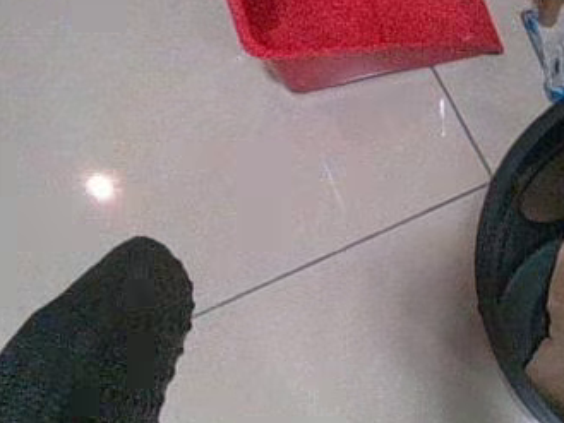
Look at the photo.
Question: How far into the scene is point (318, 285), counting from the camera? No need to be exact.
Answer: About 70 cm

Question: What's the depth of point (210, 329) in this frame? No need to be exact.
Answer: About 71 cm

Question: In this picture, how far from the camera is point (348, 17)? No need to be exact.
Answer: About 77 cm

